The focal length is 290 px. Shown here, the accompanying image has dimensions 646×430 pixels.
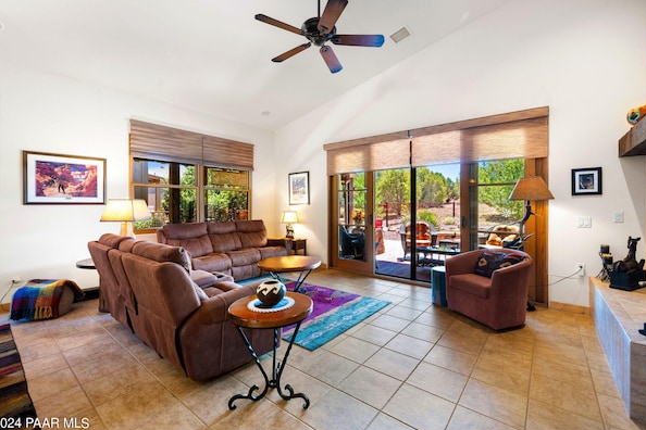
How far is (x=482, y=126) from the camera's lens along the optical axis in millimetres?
3901

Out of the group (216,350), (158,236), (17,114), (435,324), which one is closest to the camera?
(216,350)

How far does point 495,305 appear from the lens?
112 inches

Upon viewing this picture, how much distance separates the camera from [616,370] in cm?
204

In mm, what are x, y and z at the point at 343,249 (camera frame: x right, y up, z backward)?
(402, -673, -5685)

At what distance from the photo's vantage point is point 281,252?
5679 mm

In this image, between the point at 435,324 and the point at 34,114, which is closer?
the point at 435,324

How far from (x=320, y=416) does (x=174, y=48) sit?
4.23 meters

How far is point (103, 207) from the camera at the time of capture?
432 cm

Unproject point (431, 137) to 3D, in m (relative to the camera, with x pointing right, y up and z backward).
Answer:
(1.67, 1.20, -4.38)

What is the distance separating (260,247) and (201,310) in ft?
12.3

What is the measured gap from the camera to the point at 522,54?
362 centimetres

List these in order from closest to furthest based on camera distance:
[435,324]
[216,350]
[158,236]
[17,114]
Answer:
[216,350], [435,324], [17,114], [158,236]

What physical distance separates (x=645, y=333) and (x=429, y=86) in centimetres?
380

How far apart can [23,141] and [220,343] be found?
12.8 ft

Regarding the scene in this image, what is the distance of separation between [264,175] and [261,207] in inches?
29.5

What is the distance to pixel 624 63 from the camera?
9.97ft

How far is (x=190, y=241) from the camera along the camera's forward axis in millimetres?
4913

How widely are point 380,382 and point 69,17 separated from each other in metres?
4.52

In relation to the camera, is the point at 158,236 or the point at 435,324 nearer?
the point at 435,324

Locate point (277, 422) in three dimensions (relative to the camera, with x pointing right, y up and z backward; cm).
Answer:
(-27, -123, -173)

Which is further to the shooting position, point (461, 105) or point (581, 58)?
point (461, 105)

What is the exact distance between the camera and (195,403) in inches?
75.6
